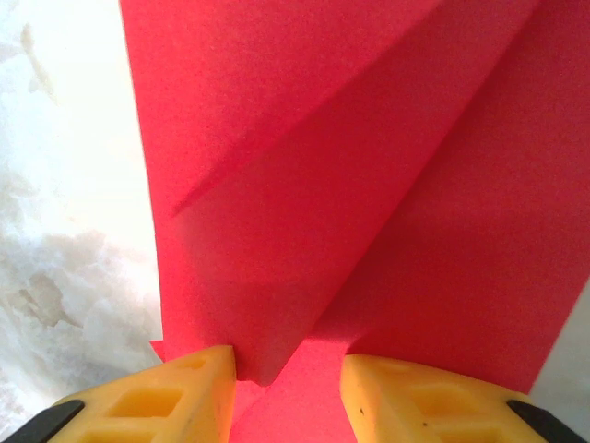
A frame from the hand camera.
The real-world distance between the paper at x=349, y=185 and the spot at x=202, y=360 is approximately 51 millimeters.
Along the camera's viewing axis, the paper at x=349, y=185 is 67 millimeters out.
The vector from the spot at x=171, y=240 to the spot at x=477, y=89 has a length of 74 millimeters.
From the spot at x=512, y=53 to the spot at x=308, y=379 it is 80 millimeters.
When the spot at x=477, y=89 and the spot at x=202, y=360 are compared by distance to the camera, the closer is the spot at x=477, y=89.
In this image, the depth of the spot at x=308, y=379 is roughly 91 millimeters.
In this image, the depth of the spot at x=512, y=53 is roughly 50 millimeters.
